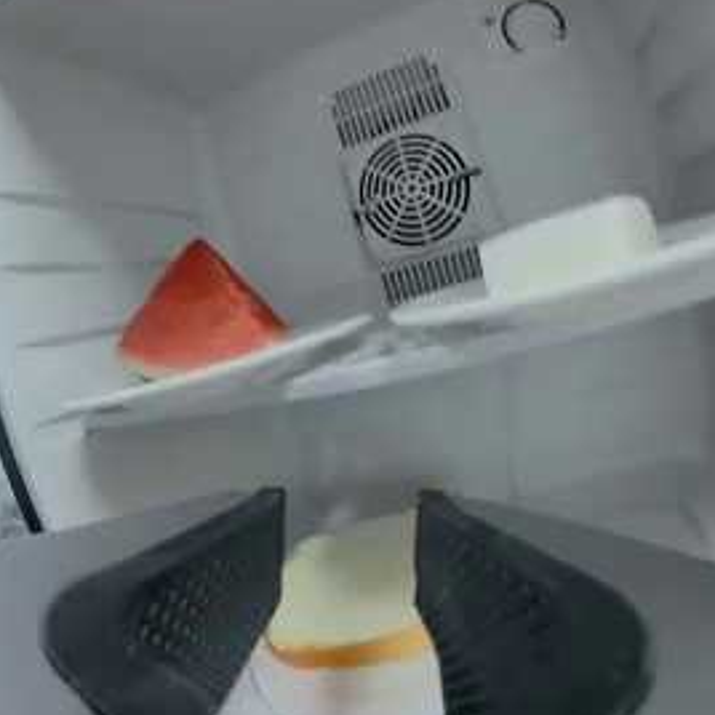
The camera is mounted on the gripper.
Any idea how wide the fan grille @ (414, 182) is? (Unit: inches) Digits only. 3.3
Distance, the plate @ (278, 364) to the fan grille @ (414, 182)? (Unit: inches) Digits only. 7.9
